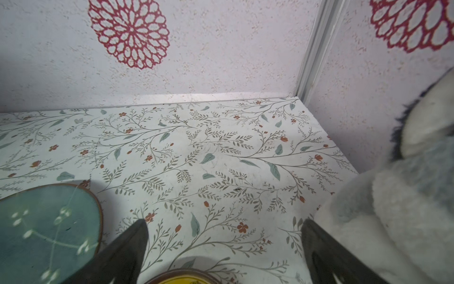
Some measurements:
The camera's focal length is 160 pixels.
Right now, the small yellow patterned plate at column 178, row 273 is 14.7 centimeters from the gripper tips.
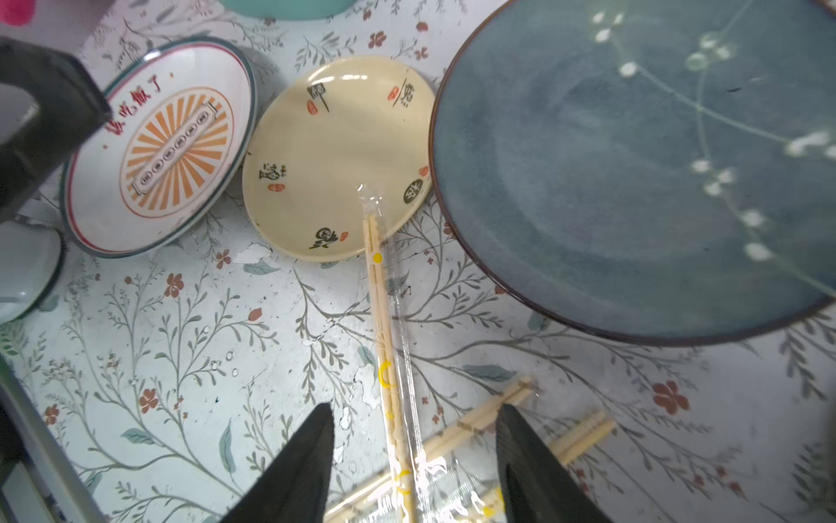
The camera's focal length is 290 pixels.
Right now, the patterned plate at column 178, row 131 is 32.3 centimeters from the gripper tips.
